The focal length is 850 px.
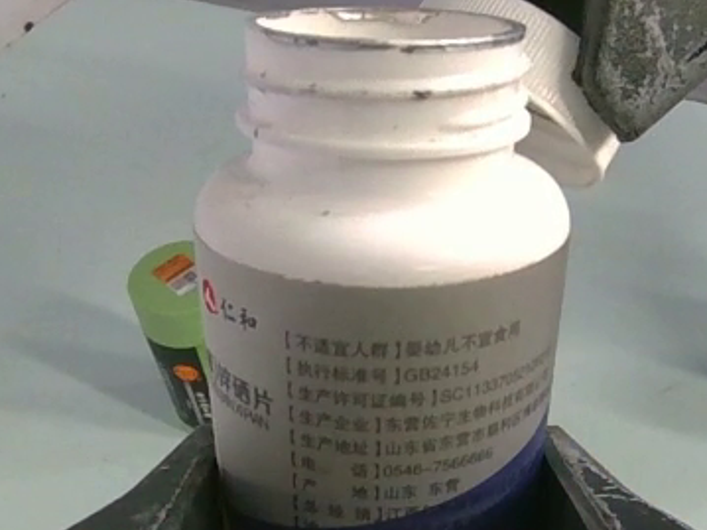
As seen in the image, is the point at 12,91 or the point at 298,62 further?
the point at 12,91

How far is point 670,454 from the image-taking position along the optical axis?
44.0 cm

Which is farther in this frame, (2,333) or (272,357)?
(2,333)

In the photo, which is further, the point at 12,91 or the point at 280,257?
the point at 12,91

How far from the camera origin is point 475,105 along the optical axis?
0.10m

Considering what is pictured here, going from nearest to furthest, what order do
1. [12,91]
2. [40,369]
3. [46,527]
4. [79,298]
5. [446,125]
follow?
[446,125]
[46,527]
[40,369]
[79,298]
[12,91]

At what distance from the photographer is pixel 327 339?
0.10m

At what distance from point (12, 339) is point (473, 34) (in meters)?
0.50

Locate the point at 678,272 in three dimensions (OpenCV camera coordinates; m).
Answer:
(0.209, 0.005, 0.534)

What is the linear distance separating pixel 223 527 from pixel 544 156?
74 mm

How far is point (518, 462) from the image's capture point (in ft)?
0.37

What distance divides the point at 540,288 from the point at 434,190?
0.063 ft

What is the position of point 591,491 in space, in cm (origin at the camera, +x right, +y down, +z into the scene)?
(3.1, 3.0, 10.8)

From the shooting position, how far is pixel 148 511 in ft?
0.34

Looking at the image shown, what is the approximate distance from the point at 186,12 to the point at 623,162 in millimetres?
437

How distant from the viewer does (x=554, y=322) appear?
0.364 feet

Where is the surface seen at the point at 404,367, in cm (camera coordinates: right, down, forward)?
(0.6, 1.2, 9.9)

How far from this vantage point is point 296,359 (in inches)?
3.97

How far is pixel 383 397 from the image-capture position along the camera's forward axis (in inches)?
3.93

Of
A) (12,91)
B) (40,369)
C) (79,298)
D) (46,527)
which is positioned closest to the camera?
(46,527)

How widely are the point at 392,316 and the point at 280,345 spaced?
0.01m

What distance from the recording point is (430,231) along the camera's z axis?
96 mm
